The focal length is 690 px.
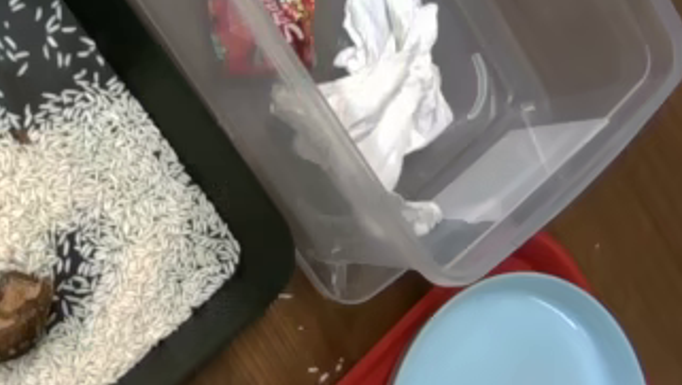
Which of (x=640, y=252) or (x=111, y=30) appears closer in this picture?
(x=111, y=30)

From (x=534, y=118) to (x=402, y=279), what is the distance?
12.2cm

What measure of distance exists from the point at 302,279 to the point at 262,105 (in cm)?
9.1

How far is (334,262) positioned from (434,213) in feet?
0.21

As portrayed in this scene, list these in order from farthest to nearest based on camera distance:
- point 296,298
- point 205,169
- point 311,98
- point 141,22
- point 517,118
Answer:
point 517,118 > point 296,298 > point 205,169 > point 141,22 > point 311,98

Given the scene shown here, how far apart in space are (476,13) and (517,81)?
46mm

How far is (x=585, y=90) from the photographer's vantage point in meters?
0.39

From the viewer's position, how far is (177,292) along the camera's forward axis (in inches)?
12.51

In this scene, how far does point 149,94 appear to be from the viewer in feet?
1.02

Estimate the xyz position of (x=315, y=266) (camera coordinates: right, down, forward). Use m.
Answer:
(-0.014, 0.038, 0.352)

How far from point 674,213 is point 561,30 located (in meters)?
0.18

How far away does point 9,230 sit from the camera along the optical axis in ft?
0.92

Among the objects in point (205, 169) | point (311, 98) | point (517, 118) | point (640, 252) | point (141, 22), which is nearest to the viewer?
point (311, 98)

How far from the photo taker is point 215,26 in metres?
0.33

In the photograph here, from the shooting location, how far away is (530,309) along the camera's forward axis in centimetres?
42.1

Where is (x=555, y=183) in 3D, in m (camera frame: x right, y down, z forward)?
(0.089, -0.003, 0.309)

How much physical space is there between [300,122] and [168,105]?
0.07 m

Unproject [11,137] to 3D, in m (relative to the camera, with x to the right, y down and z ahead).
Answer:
(-0.145, -0.025, 0.287)

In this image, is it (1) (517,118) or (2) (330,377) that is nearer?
(2) (330,377)

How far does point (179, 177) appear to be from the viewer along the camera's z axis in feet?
1.07

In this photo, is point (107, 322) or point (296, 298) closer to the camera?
point (107, 322)

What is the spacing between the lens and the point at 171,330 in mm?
314

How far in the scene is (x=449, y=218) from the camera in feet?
1.07
